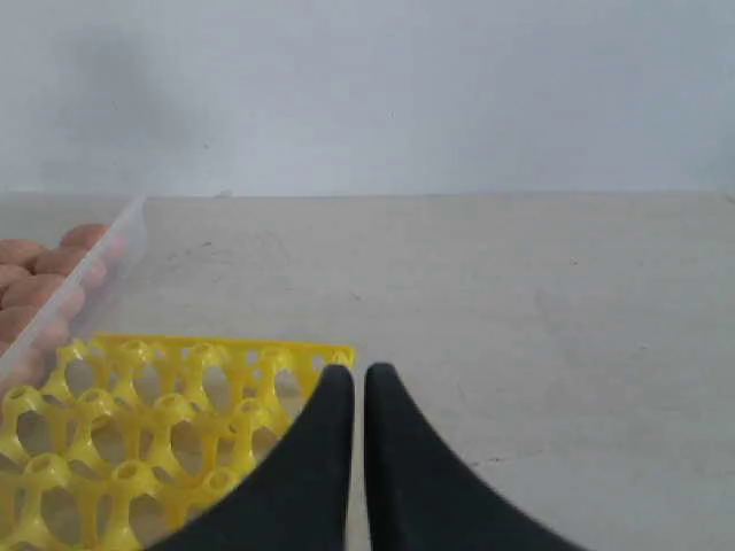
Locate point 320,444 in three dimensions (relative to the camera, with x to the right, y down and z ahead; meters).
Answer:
(-0.007, 0.029, 0.084)

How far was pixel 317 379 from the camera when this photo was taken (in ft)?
1.268

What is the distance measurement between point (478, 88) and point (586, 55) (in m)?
0.111

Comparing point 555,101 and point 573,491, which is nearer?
point 573,491

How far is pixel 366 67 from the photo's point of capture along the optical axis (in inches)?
24.06

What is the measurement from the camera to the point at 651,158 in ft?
2.102

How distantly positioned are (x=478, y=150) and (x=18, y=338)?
0.483 m

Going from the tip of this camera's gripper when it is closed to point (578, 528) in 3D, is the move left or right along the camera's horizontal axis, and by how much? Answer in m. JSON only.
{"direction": "right", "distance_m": 0.113}

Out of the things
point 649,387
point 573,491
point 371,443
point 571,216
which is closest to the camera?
point 371,443

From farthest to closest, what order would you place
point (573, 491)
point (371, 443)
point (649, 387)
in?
point (649, 387), point (573, 491), point (371, 443)

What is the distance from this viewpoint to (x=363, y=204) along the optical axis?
2.227ft

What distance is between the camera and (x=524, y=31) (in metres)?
0.578

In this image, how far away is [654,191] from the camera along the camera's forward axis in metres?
0.667

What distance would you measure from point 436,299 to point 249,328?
0.162 metres

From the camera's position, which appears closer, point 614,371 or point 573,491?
point 573,491

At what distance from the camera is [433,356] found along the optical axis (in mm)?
428

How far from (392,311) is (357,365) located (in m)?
0.075

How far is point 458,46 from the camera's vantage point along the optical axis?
0.591 m

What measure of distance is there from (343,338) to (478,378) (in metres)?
0.110

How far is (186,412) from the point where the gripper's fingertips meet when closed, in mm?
253

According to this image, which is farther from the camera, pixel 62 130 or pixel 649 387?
pixel 62 130

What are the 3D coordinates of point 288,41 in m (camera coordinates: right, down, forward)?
(-0.082, -0.222, 0.604)

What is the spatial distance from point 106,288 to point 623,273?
1.535 feet

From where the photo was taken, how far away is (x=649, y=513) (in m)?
0.310

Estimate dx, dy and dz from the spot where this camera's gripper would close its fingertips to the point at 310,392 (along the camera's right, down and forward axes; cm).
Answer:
(-3.7, 6.3, 26.1)

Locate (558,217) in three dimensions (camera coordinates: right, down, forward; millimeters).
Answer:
(214, -37, 630)

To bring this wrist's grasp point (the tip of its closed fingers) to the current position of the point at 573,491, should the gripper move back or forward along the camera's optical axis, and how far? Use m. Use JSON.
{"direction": "forward", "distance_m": 0.204}
